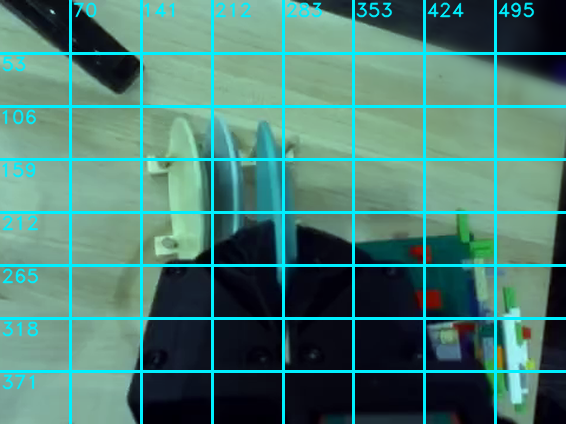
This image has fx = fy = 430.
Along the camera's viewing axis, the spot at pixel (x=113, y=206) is 364 mm out.
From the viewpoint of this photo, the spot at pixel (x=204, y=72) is 390 mm away.
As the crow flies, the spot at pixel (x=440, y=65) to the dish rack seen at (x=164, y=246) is 330 mm.
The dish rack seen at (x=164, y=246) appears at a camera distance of 362 mm.
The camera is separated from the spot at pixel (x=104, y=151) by 365 mm.
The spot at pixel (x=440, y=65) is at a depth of 446 mm.
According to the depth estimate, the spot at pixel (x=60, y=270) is 351 mm from the camera.
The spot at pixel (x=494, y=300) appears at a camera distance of 440 mm.
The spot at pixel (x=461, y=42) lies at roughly 1489 mm from the camera.
